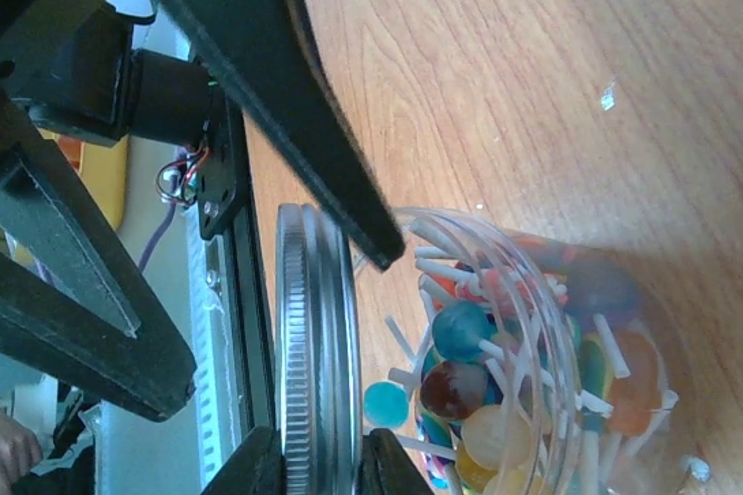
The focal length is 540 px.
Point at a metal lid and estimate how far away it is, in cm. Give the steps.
Pixel: (318, 344)
Edges: (282, 401), (359, 400)
Apparent size = √((359 - 282)² + (401 - 400)²) = 77 px
True size ≈ 1.2 cm
Distance from the camera = focal length · true size / apparent size = 540 · 1.2 / 77 = 8.4 cm
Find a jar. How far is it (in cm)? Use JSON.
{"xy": [525, 368], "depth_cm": 10.4}
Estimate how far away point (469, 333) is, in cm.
11.6
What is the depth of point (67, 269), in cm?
10.5
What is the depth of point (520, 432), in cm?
10.4
